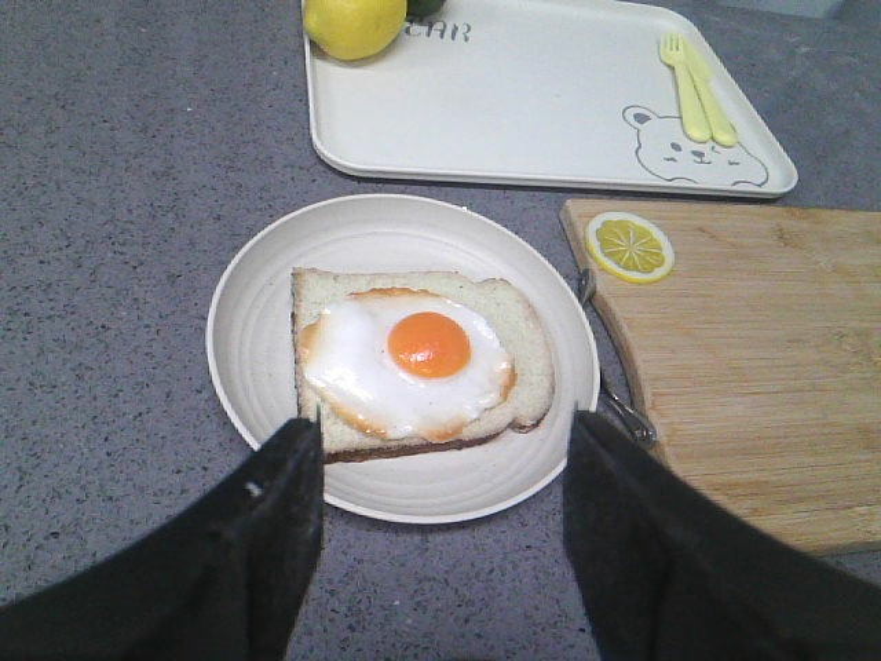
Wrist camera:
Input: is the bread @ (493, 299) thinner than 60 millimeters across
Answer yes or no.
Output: no
